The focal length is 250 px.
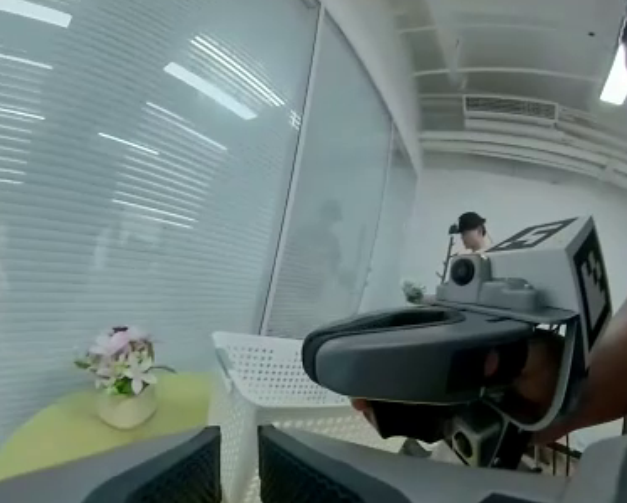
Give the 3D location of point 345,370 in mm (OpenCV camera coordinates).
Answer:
(14, 47, 96)

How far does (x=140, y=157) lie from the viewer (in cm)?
52.2

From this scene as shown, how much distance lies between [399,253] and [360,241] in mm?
1073

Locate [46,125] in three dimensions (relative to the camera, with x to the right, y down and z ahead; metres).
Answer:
(-0.506, -0.300, 0.326)

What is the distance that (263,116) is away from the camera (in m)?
0.87

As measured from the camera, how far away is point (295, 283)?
112.1 cm

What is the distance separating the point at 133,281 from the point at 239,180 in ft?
1.51

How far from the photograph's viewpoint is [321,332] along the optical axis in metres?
0.12

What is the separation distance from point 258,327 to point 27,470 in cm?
86.0

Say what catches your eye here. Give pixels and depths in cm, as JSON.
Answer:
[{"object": "basket", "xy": [268, 374], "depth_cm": 48.7}, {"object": "small flower pot", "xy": [121, 374], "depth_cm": 29.5}]

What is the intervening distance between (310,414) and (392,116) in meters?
2.17

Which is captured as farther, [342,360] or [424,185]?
[424,185]

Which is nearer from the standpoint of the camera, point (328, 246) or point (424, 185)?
point (328, 246)

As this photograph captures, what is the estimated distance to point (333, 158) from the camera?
50.29 inches

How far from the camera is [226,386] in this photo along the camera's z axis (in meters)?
0.32

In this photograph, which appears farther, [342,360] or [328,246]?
[328,246]

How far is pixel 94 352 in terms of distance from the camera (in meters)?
0.29

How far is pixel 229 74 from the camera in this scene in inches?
28.53
